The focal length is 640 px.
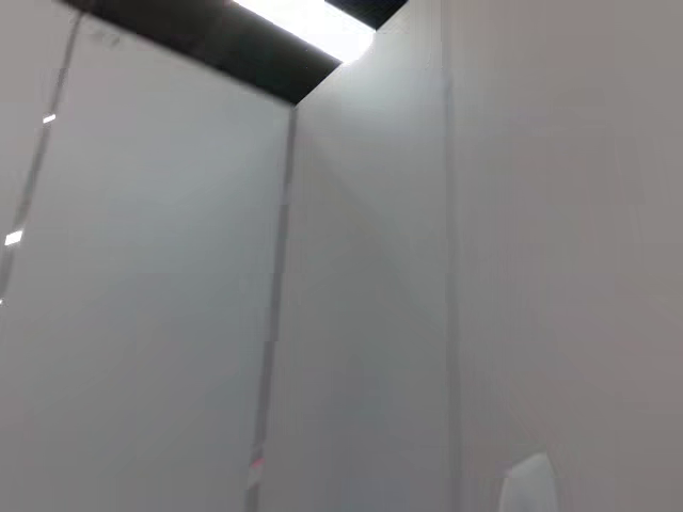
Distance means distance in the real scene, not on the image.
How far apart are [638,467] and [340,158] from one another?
2.193 feet

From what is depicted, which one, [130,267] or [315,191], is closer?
[130,267]

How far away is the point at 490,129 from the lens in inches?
30.22

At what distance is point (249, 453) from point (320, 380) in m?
0.15

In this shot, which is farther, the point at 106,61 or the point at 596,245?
the point at 106,61

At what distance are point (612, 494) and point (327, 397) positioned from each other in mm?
441

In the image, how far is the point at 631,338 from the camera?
1.816 feet

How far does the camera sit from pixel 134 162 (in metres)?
0.98

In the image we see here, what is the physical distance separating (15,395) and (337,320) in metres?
0.42

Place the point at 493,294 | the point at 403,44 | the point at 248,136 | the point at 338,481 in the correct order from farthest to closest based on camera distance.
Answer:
the point at 248,136, the point at 403,44, the point at 338,481, the point at 493,294

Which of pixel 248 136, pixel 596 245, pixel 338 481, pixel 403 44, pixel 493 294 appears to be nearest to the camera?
pixel 596 245

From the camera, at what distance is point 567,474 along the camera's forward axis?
56.9 cm

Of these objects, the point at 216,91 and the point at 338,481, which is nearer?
the point at 338,481

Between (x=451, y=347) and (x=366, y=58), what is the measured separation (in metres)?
0.55

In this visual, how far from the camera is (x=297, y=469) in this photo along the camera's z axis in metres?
0.90

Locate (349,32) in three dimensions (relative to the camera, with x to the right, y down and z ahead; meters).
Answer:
(0.001, -0.398, 1.148)

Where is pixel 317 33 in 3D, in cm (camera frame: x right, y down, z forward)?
(-5.6, -39.8, 115.4)

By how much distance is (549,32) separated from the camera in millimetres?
725

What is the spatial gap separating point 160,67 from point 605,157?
725mm

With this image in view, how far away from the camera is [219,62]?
3.09 m

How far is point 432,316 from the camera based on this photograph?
2.523ft

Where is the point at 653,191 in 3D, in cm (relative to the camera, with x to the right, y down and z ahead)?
(26.6, -5.8, 57.0)

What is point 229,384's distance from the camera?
37.78 inches
